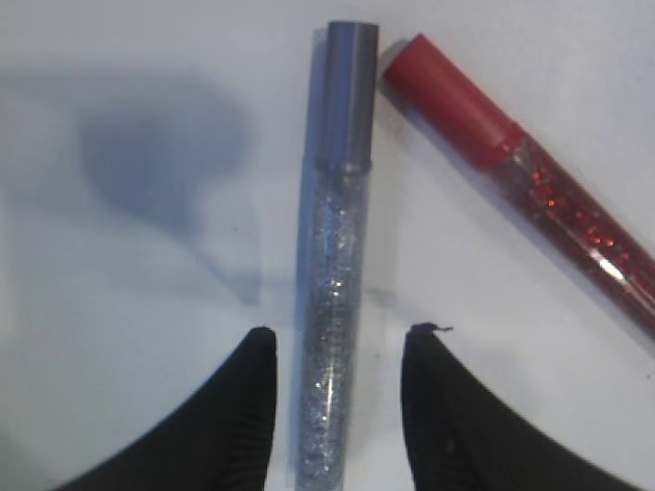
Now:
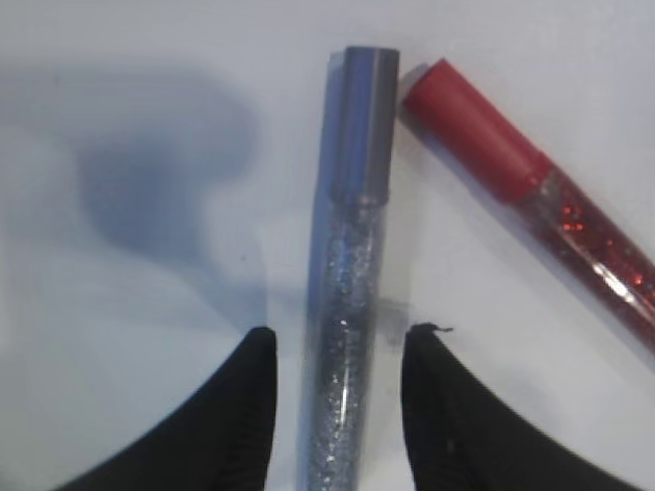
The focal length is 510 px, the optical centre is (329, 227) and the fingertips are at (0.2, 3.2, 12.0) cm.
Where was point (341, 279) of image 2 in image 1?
[327, 244]
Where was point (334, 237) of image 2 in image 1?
[320, 204]
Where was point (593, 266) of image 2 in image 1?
[565, 230]
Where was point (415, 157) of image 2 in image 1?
[396, 128]
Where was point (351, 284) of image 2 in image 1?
[337, 249]
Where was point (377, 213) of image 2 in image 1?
[361, 181]
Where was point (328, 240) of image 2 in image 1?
[314, 208]
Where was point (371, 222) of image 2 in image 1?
[355, 189]
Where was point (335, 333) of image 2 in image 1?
[322, 297]
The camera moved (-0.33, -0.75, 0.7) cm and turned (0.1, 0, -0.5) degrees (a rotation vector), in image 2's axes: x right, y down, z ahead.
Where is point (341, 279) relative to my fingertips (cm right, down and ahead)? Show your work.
In image 1: (327, 244)
Lens distortion: small
Corrected for the turn = (327, 244) rotated by (-0.1, 0, 0.5) degrees = (327, 245)
Disparity in y = 245 - 279 = -34 px
Pixels from centre = 245 - 227 = 18 px
Depth = (focal length * move down - pixels from centre * move ahead) / disparity = (510 * (-0.75) - 18 * 0.7) / (-34) = (-382.5 - 12.6) / (-34) = -395.1 / (-34) = 11.6 cm
Right of the camera = (x - centre x) * depth / focal length = (341 - 329) * 11.6 / 510 = 0.3 cm
Down from the camera = (y - centre y) * depth / focal length = (279 - 227) * 11.6 / 510 = 1.2 cm
From the fingertips = (right, down, depth) - fingertips = (0.3, 1.2, 11.6) - (0.2, 3.2, 12.0) = (0.1, -2.0, -0.4) cm
Between the fingers? no
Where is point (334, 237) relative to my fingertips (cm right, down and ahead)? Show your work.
In image 1: (320, 204)
Lens distortion: small
Corrected for the turn = (320, 204) rotated by (-0.1, 0, 0.5) degrees = (320, 205)
Disparity in y = 205 - 237 = -32 px
Pixels from centre = 205 - 227 = -22 px
Depth = (focal length * move down - pixels from centre * move ahead) / disparity = (510 * (-0.75) - (-22) * 0.7) / (-32) = (-382.5 - (-15.4)) / (-32) = -367.1 / (-32) = 11.5 cm
Right of the camera = (x - centre x) * depth / focal length = (334 - 329) * 11.5 / 510 = 0.1 cm
Down from the camera = (y - centre y) * depth / focal length = (237 - 227) * 11.5 / 510 = 0.2 cm
From the fingertips = (right, down, depth) - fingertips = (0.1, 0.2, 11.5) - (0.2, 3.2, 12.0) = (-0.1, -3.0, -0.5) cm
Between the fingers? no
